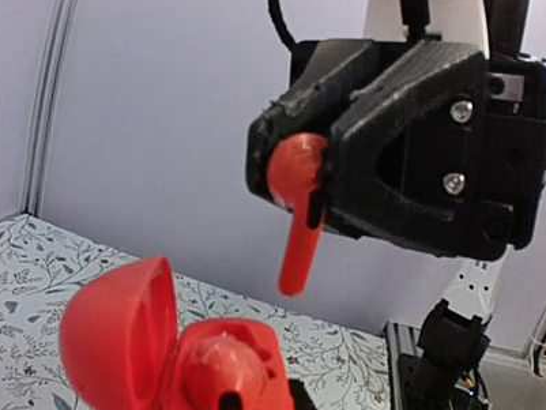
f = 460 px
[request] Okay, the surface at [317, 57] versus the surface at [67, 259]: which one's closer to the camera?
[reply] The surface at [317, 57]
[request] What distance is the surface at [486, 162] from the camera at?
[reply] 0.147 metres
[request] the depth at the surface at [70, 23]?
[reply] 0.777 metres
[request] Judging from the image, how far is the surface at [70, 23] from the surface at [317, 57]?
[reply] 0.813 metres
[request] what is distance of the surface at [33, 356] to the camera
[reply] 0.458 metres
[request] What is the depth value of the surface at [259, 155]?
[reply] 0.095 metres
